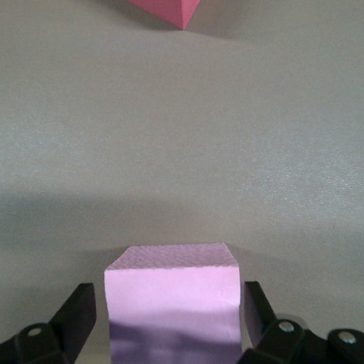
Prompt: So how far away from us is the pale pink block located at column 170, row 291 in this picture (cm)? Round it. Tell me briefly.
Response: I'd say 12 cm.

